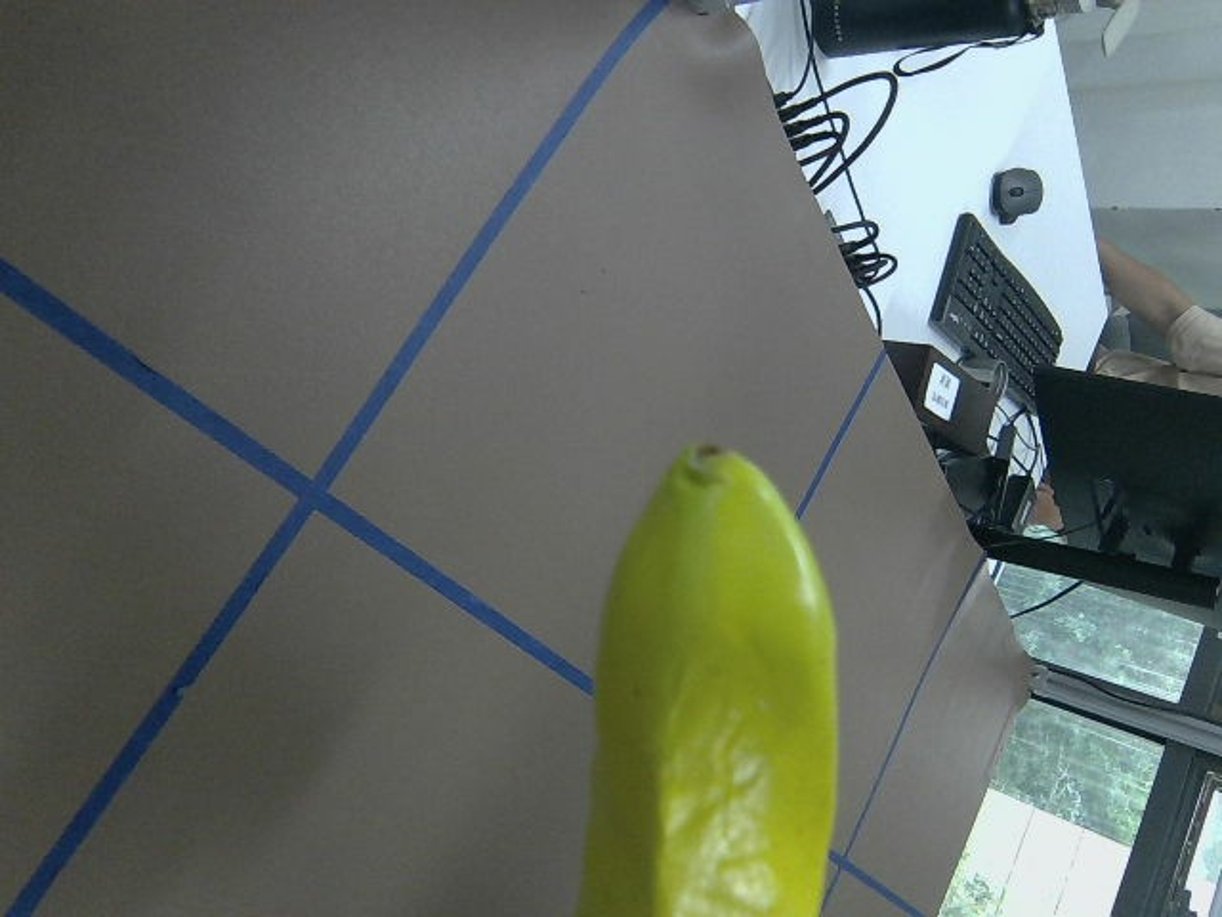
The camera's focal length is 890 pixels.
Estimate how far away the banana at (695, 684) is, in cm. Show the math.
True size ≈ 3.6 cm
Edge pixels: (595, 677), (835, 696)
Size in the image = sqrt((835 - 595)^2 + (696 - 677)^2) = 241 px
Depth = focal length * true size / size in the image = 890 * 3.6 / 241 = 13.3 cm
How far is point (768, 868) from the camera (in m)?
0.129
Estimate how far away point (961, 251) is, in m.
1.088
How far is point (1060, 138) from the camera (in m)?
1.290
